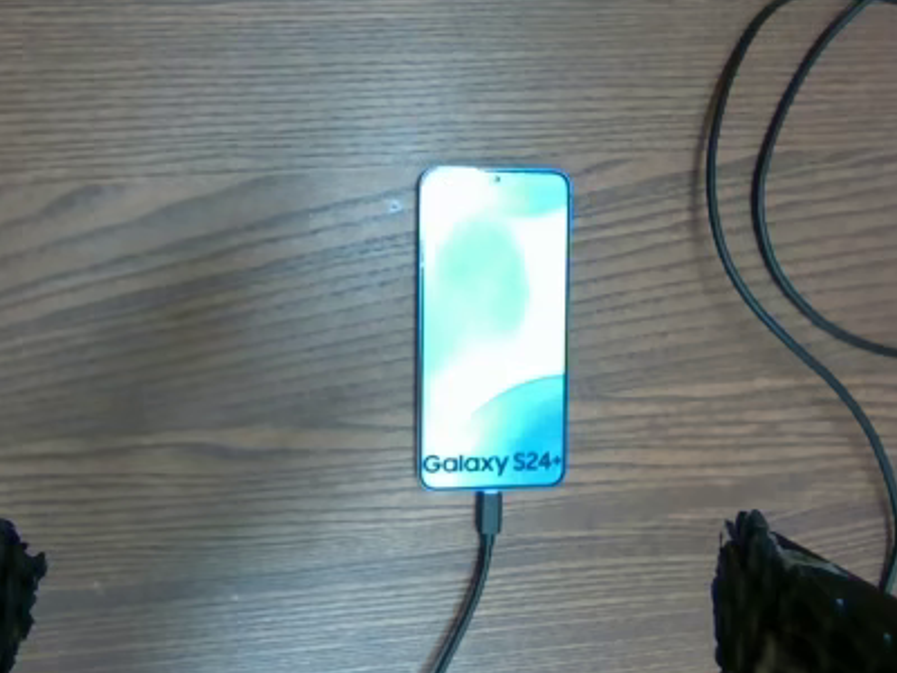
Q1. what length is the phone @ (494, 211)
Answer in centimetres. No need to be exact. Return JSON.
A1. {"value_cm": 16}

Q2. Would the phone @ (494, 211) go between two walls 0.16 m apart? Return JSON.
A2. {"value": true}

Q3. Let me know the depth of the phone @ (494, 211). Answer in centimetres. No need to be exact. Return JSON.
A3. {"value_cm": 36}

